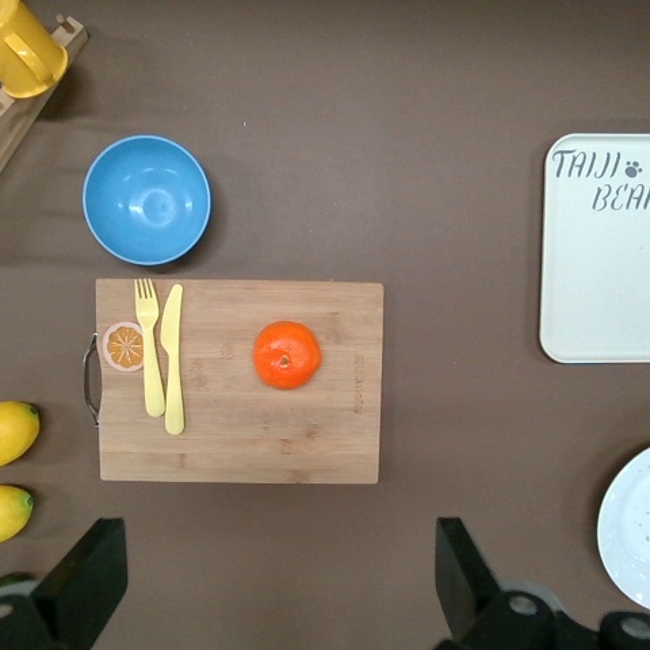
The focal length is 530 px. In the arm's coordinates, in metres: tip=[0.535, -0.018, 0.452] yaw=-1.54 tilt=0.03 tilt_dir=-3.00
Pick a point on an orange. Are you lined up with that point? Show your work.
Orange: at (286, 345)
Going straight down, the gripper lands at: (305, 345)
Offset right in the image ~ -0.019 m
Offset up in the image ~ 0.001 m
Image right, in the arm's axes = (cos(yaw), sin(yaw)) = (cos(-1.54), sin(-1.54)) = (0.031, -1.000)
Image up, in the arm's axes = (-sin(yaw), cos(yaw)) = (1.000, 0.031)
Move = offset right * image right + offset up * image up = -0.019 * (0.031, -1.000) + 0.001 * (1.000, 0.031) = (0.000, 0.019) m
New position = tip + move = (0.535, -0.018) + (0.000, 0.019) = (0.535, 0.001) m
Length of the move = sqrt(0.000**2 + 0.019**2) = 0.019 m
Lined up (within 0.02 m)? 0.019 < 0.02, so yes
